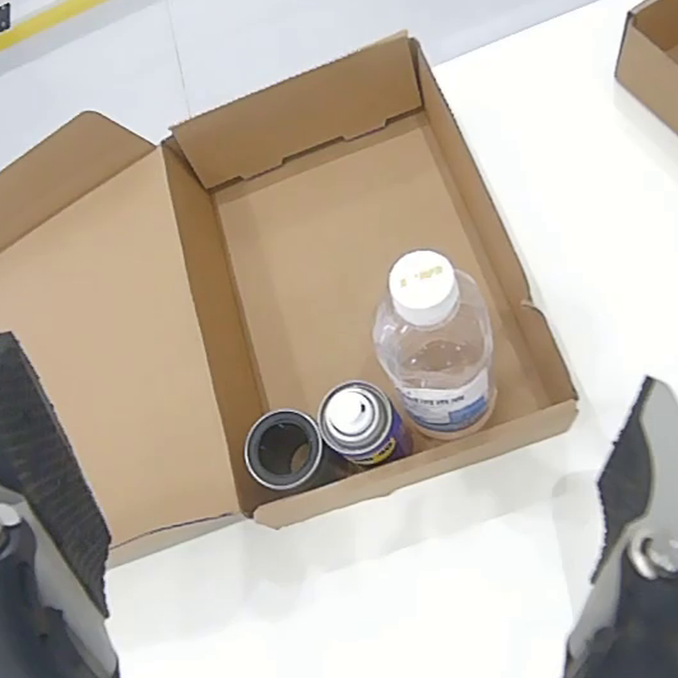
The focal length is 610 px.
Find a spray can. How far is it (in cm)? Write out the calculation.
Position in the image: (362, 426)
Edge pixels: (330, 447), (392, 406)
Span in the image = √((392 - 330)² + (447 - 406)²) = 74 px
Actual span ≈ 4.2 cm
Distance from the camera = focal length × actual span / span in the image = 610 × 4.2 / 74 = 34.6 cm
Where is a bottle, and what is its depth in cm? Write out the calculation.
Position in the image: (435, 342)
Edge pixels: (375, 346), (492, 341)
Span in the image = √((492 - 375)² + (346 - 341)²) = 117 px
Actual span ≈ 5.9 cm
Distance from the camera = focal length × actual span / span in the image = 610 × 5.9 / 117 = 30.8 cm
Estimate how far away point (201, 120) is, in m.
0.485
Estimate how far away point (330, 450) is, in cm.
37.8
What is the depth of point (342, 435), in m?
0.343
